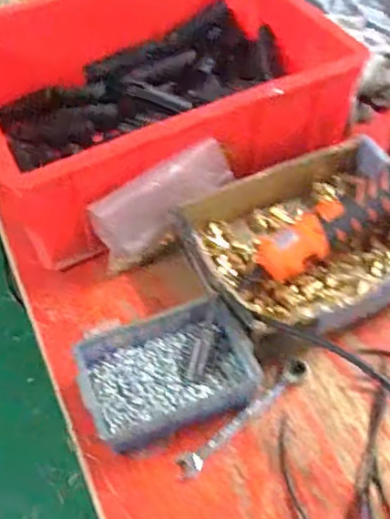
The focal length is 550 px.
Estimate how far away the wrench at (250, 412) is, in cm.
49.2
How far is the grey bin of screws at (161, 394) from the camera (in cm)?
49.9
